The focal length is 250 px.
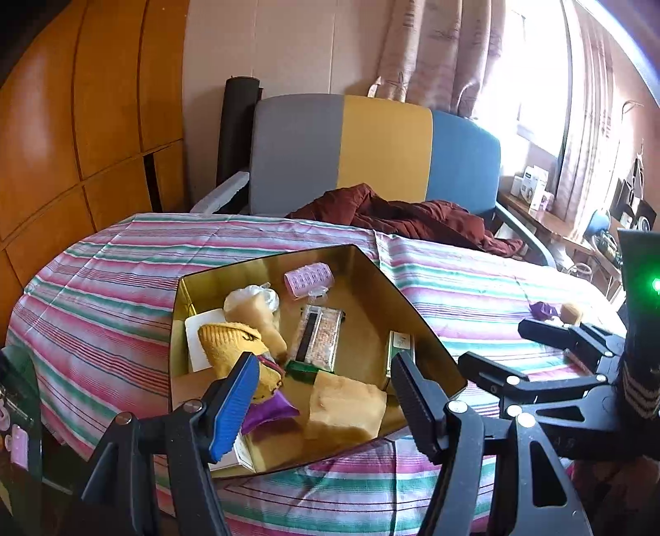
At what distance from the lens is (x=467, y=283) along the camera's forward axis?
0.44m

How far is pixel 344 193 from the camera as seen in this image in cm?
66.6

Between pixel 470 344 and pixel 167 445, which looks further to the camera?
pixel 470 344

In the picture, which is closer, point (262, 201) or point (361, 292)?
point (361, 292)

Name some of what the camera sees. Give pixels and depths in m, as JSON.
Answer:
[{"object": "gold tin box", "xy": [395, 297], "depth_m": 0.321}, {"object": "yellow cloth", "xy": [231, 342], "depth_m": 0.193}, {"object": "pink hair roller", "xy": [307, 280], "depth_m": 0.361}, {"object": "tan sponge block", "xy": [346, 407], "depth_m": 0.204}]

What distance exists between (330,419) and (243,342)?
0.10 meters

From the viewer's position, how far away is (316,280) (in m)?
0.36

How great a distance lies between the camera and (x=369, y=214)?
0.68m

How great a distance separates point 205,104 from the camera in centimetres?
99.6

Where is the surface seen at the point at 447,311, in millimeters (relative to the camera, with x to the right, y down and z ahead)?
(196, 37, 370)

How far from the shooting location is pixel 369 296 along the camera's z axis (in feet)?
1.24

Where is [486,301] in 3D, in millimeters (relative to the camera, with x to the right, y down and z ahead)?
(301, 24, 403)

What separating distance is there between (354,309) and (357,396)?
158mm

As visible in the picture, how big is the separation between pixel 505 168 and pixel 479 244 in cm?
96.7

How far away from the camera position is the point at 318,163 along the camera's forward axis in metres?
0.95

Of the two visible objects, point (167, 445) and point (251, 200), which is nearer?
point (167, 445)

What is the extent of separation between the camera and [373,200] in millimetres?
685

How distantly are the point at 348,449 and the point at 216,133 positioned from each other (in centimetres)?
147.9
